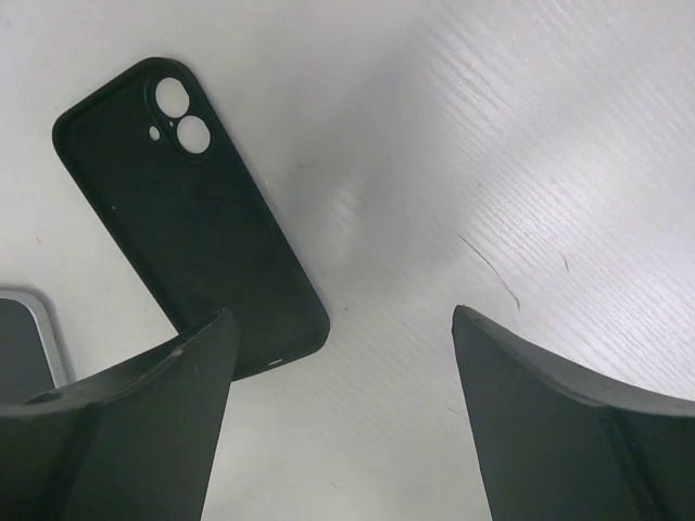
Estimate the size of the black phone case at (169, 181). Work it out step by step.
True span ≈ 15.5 cm
Edges: (105, 85), (289, 360)
Apparent span = sqrt((289 - 105)^2 + (360 - 85)^2) = 331 px
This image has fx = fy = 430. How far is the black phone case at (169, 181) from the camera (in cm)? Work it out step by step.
Depth = focal length * true span / apparent span = 430 * 15.5 / 331 = 20.1 cm
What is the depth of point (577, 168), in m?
0.174
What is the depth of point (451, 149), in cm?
17.7
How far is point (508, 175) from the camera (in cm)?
17.8
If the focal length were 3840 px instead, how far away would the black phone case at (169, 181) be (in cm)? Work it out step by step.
Depth = focal length * true span / apparent span = 3840 * 15.5 / 331 = 179.8 cm
